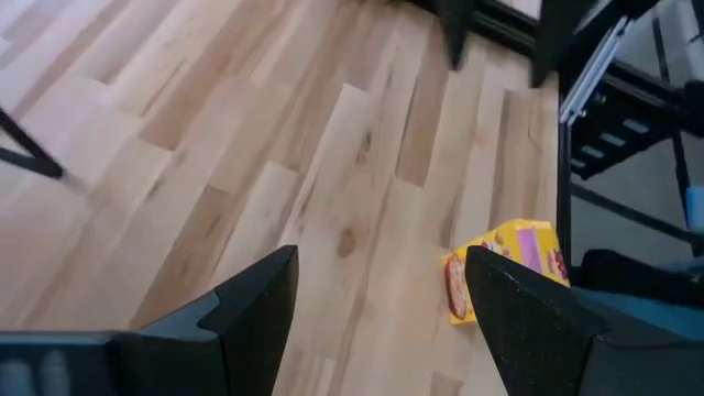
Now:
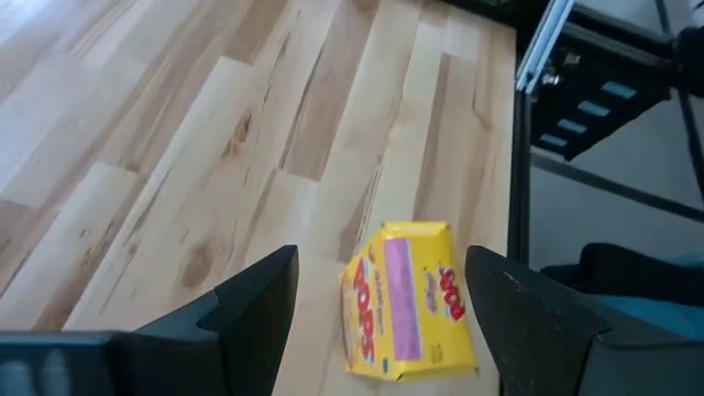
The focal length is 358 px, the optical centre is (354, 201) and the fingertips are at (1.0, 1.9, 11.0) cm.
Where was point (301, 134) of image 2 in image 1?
[408, 149]
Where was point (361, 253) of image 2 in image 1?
[481, 239]
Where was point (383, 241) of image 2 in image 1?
[516, 230]
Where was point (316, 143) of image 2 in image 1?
[419, 157]
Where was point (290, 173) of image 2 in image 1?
[403, 179]
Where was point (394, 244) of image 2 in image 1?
[522, 233]
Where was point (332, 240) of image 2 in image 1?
[435, 231]
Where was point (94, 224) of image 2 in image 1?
[272, 208]
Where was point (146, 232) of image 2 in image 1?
[309, 217]
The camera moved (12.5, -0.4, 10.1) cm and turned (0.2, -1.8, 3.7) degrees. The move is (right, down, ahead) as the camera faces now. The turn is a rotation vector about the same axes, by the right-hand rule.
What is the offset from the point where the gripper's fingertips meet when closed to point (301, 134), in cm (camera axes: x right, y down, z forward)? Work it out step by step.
Match in image 1: (408, 149)
Lens distortion: small
With the camera's turn undone = (408, 149) rotated by (-0.2, 1.8, -3.7) degrees = (416, 146)
Parallax in x = 416 − 301 = 115 px
Pixels from centre = 416 − 354 = 62 px
Depth = (focal length × move right − pixels from centre × move ahead) ÷ parallax = (358 × 12.5 − 62 × 10.1) ÷ 115 = (4475 − 626.2) ÷ 115 = 3848.8 ÷ 115 = 33.5 cm
Right of the camera = (x − centre x) × depth ÷ focal length = (301 − 354) × 33.5 ÷ 358 = -5.0 cm
Down from the camera = (y − centre y) × depth ÷ focal length = (134 − 201) × 33.5 ÷ 358 = -6.3 cm
Offset = (right, down, depth) − fingertips = (-5.0, -6.3, 33.5) − (1.0, 1.9, 11.0) = (-6.0, -8.2, 22.5) cm
Between the fingers? no
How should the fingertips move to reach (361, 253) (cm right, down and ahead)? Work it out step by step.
Match in image 1: (481, 239)
Lens distortion: small
With the camera's turn undone = (481, 239) rotated by (-0.2, 1.8, -3.7) degrees = (496, 232)
Parallax in x = 496 − 361 = 135 px
Pixels from centre = 496 − 354 = 142 px
Depth = (focal length × move right − pixels from centre × move ahead) ÷ parallax = (358 × 12.5 − 142 × 10.1) ÷ 135 = (4475 − 1434.2) ÷ 135 = 3040.8 ÷ 135 = 22.5 cm
Right of the camera = (x − centre x) × depth ÷ focal length = (361 − 354) × 22.5 ÷ 358 = 0.4 cm
Down from the camera = (y − centre y) × depth ÷ focal length = (253 − 201) × 22.5 ÷ 358 = 3.3 cm
Offset = (right, down, depth) − fingertips = (0.4, 3.3, 22.5) − (1.0, 1.9, 11.0) = (-0.6, 1.4, 11.5) cm
Between the fingers? no
